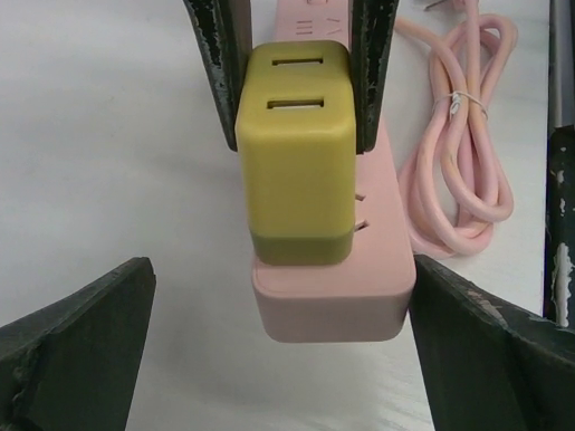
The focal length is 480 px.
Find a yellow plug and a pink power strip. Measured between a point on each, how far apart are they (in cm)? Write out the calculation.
Yellow plug: pixel (297, 101), depth ≈ 10.6 cm
Pink power strip: pixel (326, 304), depth ≈ 12.4 cm
Difference across the image ≈ 4.9 cm
Depth difference = 12.4 − 10.6 = 1.8 cm
Straight-line distance = √(difference across the image² + depth difference²) = √(4.9² + 1.8²) = 5.2 cm
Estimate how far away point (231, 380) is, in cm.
18.4
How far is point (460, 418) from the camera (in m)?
0.10
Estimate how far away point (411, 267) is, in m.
0.12
